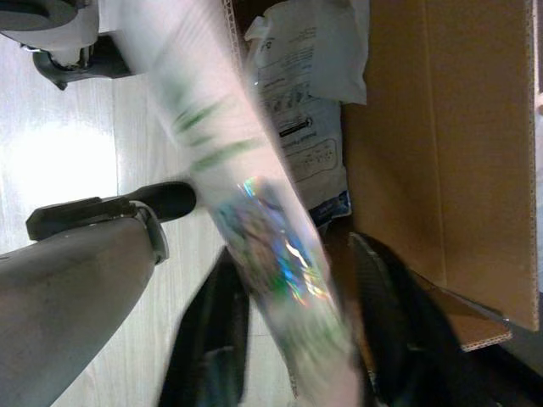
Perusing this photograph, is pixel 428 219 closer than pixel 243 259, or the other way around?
pixel 243 259

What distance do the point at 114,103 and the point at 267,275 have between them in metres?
0.656

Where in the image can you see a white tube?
[254,220]

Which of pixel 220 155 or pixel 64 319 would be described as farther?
pixel 64 319

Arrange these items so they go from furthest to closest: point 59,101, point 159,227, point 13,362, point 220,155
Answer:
point 59,101, point 159,227, point 13,362, point 220,155

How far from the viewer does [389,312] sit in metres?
0.075

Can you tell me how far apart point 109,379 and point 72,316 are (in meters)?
0.741

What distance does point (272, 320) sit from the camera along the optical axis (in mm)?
81

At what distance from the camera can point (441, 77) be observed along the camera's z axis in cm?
32.4

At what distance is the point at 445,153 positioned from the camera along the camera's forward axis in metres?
0.339

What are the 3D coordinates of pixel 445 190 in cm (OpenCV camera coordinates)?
(17.4, -1.0, 34.6)

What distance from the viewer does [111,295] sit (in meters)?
0.199

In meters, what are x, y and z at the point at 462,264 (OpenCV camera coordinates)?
(0.187, 0.063, 0.339)

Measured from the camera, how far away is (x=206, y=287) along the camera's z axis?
78mm

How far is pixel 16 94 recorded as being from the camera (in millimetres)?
614

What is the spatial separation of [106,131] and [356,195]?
1.541 ft

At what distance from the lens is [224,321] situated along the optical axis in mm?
72

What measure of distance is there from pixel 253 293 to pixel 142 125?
63.3 centimetres
